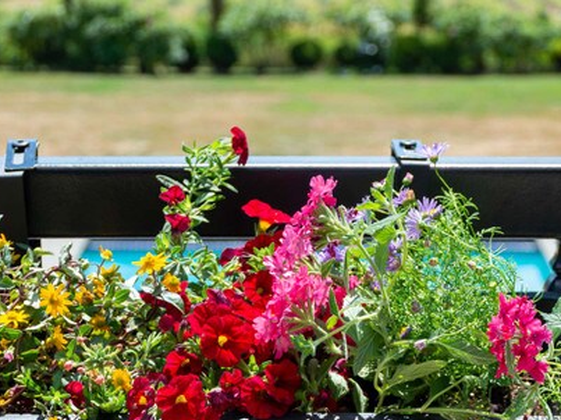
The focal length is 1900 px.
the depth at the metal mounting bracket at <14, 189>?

1.669m.

